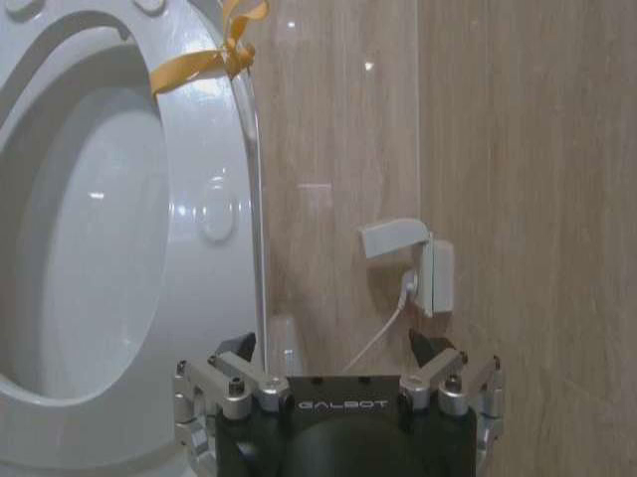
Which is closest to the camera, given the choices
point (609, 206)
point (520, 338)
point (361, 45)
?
point (609, 206)

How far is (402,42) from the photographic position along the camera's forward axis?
2.287ft

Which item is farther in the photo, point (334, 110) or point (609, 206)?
point (334, 110)

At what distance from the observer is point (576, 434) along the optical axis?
0.865ft

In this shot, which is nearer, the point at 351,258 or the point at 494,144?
the point at 494,144

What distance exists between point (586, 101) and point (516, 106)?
86 mm

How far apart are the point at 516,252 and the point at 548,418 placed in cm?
12.1

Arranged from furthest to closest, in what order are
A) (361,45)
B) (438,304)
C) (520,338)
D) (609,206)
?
(361,45) > (438,304) > (520,338) > (609,206)

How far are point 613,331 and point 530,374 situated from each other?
10.3 cm

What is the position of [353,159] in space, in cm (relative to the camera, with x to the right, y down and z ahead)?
(6.8, -13.9, 69.3)

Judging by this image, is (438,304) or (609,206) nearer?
(609,206)

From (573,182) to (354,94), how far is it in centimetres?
50.1

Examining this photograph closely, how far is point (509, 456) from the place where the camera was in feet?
1.172

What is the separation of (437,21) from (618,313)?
1.389 ft

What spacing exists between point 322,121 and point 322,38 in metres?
0.137

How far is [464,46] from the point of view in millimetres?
432

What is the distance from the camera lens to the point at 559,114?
0.890 feet

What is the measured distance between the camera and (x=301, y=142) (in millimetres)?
684

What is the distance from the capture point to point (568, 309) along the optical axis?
0.268 meters

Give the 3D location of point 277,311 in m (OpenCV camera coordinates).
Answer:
(-0.093, 0.102, 0.672)

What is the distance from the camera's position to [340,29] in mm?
696

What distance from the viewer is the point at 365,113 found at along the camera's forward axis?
0.698 m

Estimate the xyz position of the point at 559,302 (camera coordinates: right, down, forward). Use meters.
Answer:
(0.205, 0.036, 0.277)
